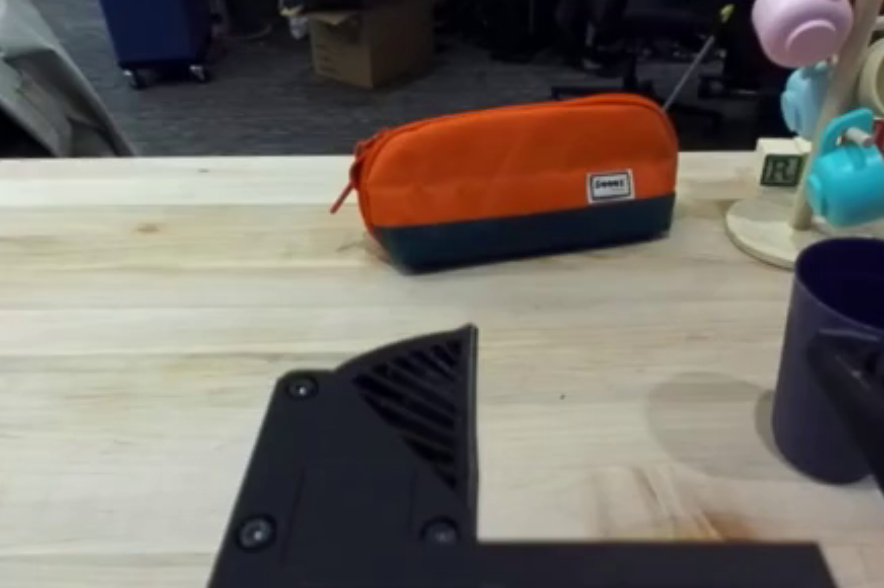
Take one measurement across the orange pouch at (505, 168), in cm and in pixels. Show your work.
True span ≈ 10.5 cm
Opposite edges: (497, 108), (517, 257)
Span in pixels = √((517 − 497)² + (257 − 108)²) = 150 px
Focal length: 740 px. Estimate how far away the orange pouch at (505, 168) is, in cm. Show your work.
Distance = focal length × true span ÷ span in pixels = 740 × 10.5 ÷ 150 = 51.8 cm
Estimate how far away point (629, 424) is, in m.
0.400
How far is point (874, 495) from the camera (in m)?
0.360
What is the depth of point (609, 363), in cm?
44.0
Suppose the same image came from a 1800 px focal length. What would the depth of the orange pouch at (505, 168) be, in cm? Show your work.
Distance = focal length × true span ÷ span in pixels = 1800 × 10.5 ÷ 150 = 126.0 cm
